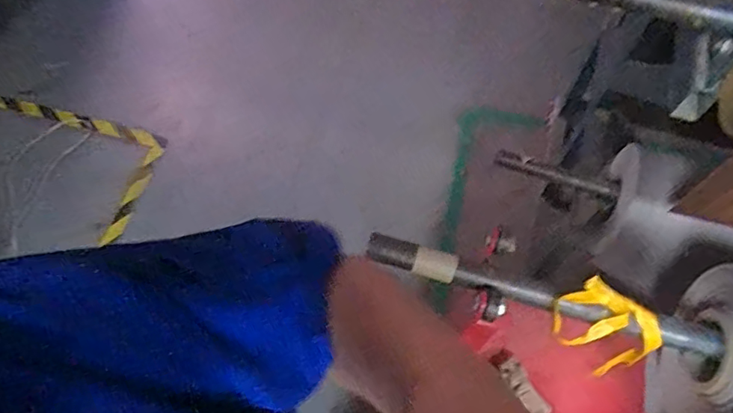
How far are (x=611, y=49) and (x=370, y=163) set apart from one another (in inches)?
43.68

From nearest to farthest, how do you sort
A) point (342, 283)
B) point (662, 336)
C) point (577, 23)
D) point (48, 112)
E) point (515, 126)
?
point (342, 283) → point (662, 336) → point (577, 23) → point (515, 126) → point (48, 112)

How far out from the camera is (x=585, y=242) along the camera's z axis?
3.361ft

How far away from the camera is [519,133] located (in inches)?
71.60

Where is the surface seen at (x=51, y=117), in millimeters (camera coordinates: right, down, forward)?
(-1223, -344, 2021)

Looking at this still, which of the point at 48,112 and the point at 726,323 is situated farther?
the point at 48,112

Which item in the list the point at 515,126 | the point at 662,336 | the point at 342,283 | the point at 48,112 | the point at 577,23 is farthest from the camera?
the point at 48,112

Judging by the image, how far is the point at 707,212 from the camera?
749mm

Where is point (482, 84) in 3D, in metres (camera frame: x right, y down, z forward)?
(0.426, -0.451, 1.922)

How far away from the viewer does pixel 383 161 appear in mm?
2191

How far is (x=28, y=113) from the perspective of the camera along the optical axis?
79.46 inches

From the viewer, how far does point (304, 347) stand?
0.304 metres

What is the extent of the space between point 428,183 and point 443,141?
19.2 cm

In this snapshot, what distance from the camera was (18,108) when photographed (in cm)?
206.1

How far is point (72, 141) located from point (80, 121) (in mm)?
122

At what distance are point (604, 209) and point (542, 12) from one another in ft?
3.082

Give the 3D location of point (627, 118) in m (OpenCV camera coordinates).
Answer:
(0.516, -0.174, 1.032)

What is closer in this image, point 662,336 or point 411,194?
point 662,336

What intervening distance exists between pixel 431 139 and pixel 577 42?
649 millimetres

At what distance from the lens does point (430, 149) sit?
6.943 feet

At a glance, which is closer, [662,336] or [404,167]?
[662,336]

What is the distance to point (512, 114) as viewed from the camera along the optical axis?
6.099 feet

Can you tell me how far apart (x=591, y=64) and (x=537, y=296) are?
37.96 inches
